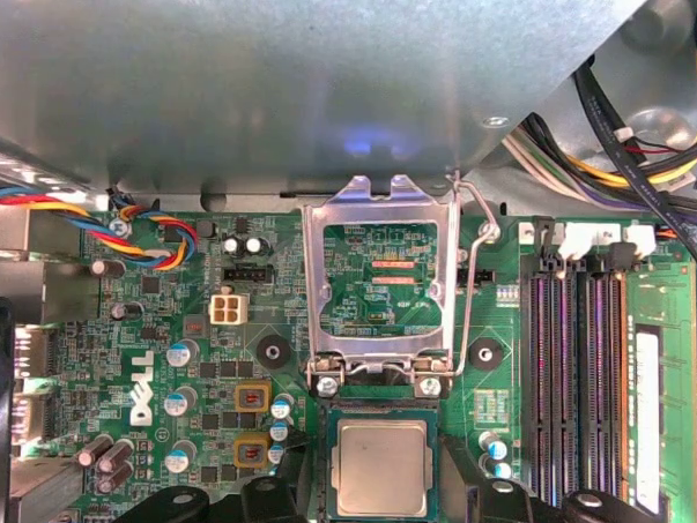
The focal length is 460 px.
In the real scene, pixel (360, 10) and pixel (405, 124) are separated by 42 millimeters, point to point.
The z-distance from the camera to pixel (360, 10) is 60 millimeters.
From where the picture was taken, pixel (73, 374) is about 159 millimeters away.
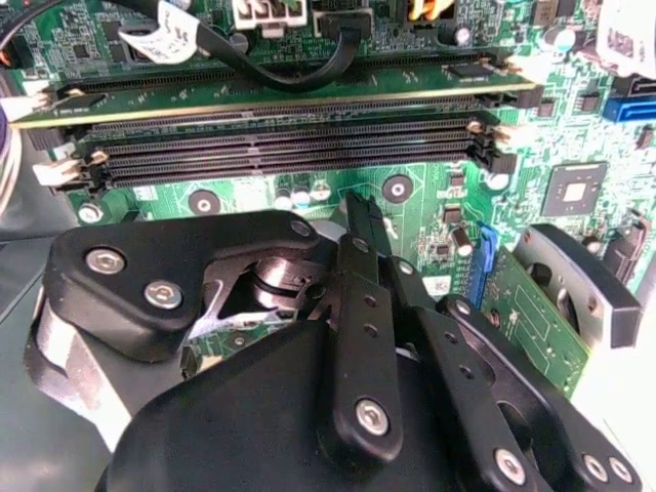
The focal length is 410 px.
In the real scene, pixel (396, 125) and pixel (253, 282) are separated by 71 millimeters, point to point.
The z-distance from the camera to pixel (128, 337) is 68 millimeters.
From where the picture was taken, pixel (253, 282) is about 111 millimeters away.
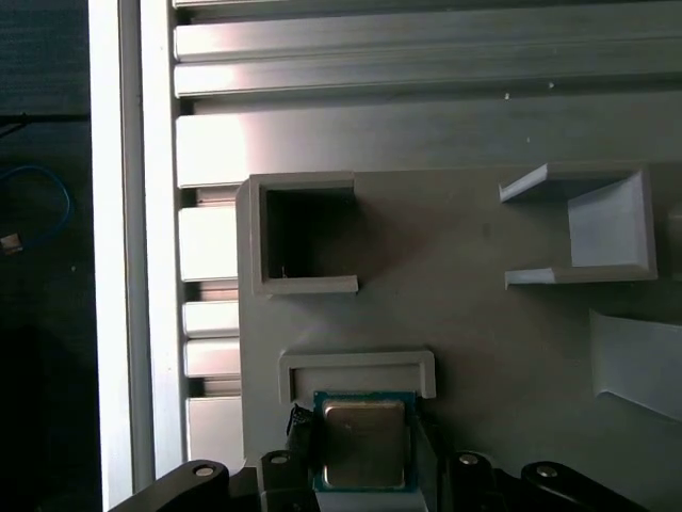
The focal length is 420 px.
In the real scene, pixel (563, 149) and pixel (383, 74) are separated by 83 millimeters, point to point.
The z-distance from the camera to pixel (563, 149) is 176 millimeters.
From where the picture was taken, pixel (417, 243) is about 169 millimeters away.
